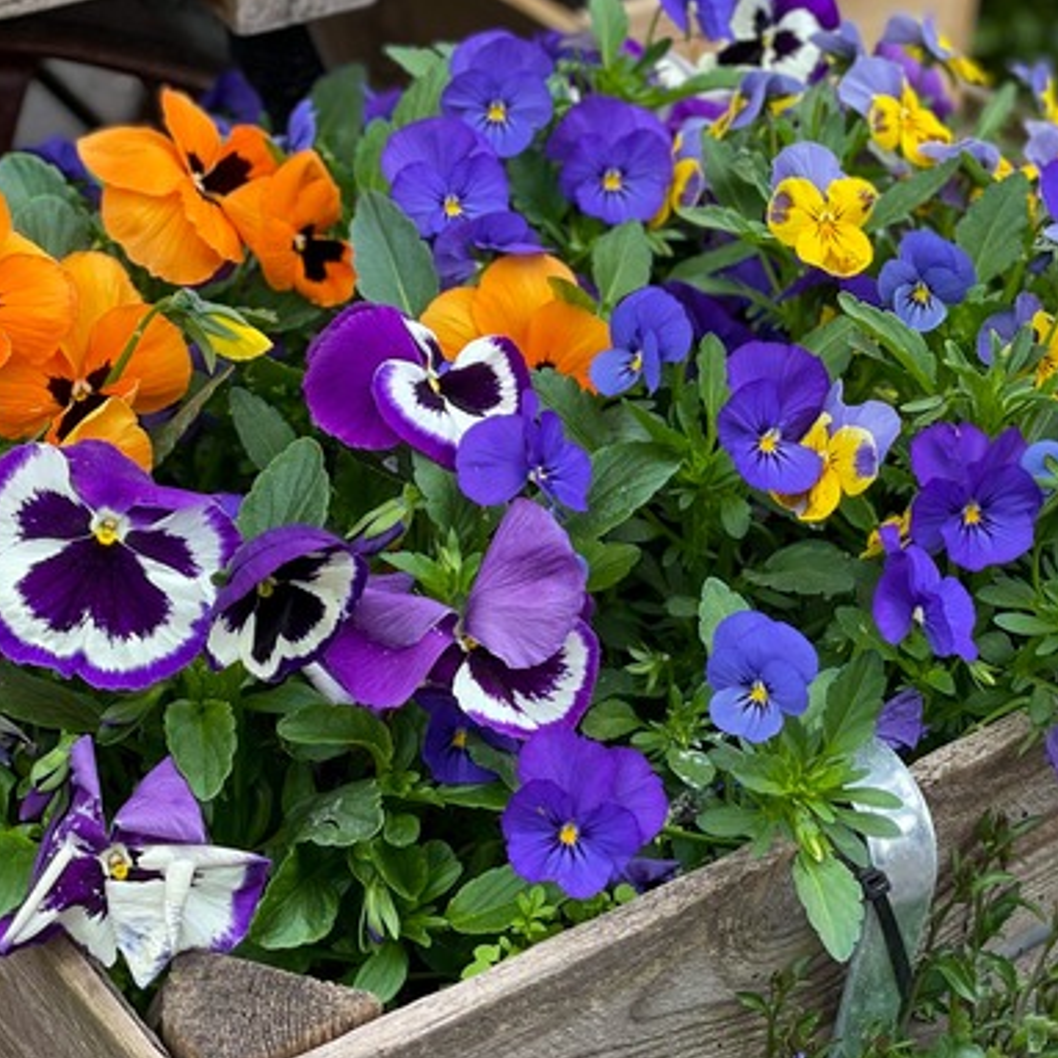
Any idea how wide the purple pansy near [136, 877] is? ~55 mm
